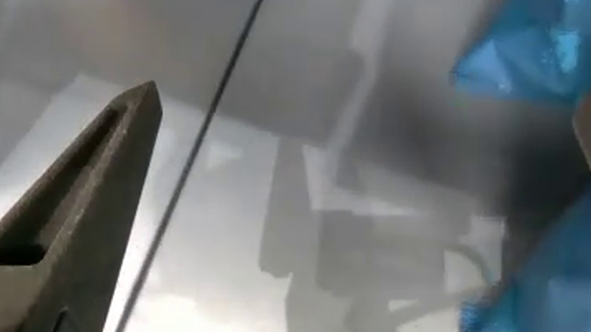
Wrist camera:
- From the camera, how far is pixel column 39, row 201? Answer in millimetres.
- In camera coordinates, pixel column 39, row 201 has a depth of 89 mm.
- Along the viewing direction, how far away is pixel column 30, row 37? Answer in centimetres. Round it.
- The depth of pixel column 30, row 37 is 28 cm.
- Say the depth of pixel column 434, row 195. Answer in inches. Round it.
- In camera coordinates, pixel column 434, row 195 has a depth of 10 in.
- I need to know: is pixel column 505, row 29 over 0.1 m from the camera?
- Yes.
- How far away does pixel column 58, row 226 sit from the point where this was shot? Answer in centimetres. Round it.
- Looking through the camera, pixel column 58, row 226 is about 9 cm away.
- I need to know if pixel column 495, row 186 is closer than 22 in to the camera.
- Yes.
